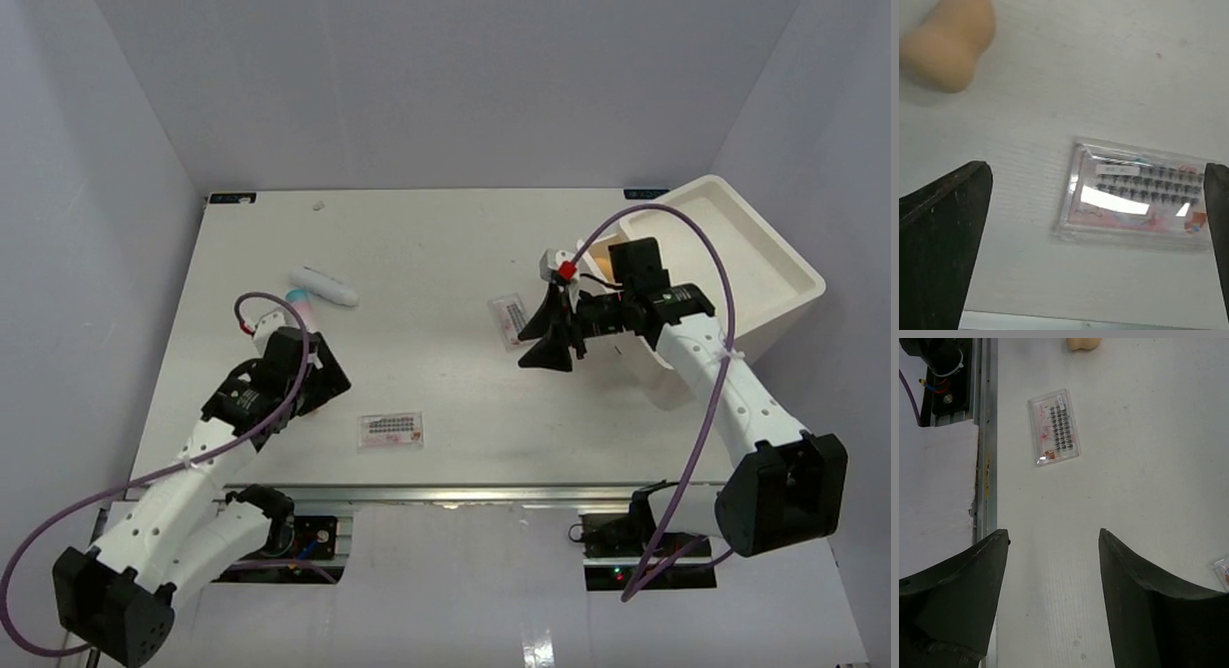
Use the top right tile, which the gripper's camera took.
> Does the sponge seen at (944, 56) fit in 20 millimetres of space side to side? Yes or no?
no
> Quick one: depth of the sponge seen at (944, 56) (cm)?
21.0 centimetres
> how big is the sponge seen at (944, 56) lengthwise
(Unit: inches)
2.1 inches
